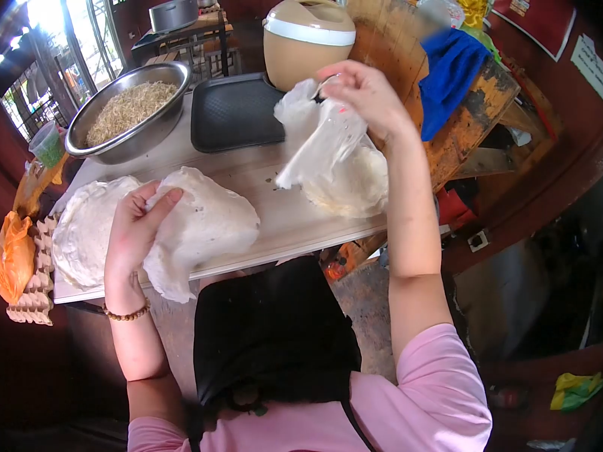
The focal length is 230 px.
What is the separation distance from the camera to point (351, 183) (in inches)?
18.58

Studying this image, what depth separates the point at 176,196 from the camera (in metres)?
0.230

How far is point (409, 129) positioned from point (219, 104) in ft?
1.730

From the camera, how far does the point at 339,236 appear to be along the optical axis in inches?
16.76

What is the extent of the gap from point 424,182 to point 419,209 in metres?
0.036

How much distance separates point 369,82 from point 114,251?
351 mm

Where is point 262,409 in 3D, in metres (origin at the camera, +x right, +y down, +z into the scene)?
(-0.043, 0.212, 0.203)

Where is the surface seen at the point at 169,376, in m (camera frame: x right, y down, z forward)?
(-0.213, 0.244, 0.270)

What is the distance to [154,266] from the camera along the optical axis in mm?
226

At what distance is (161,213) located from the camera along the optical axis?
8.61 inches

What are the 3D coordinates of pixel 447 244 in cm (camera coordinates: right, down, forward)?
(80.1, 9.8, 108.0)

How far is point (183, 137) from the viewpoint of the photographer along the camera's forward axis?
0.476 m

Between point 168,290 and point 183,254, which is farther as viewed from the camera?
point 183,254

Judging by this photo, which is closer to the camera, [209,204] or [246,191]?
[209,204]

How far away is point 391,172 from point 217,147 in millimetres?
377

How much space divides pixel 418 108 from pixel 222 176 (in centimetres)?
42.7

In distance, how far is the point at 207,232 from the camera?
0.286 meters

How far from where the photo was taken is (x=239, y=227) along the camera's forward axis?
33.0 centimetres

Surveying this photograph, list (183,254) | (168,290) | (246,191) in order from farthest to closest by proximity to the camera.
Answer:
(246,191) → (183,254) → (168,290)

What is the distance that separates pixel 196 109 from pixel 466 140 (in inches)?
25.24

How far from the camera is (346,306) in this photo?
1091mm

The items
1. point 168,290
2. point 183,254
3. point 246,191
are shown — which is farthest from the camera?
point 246,191
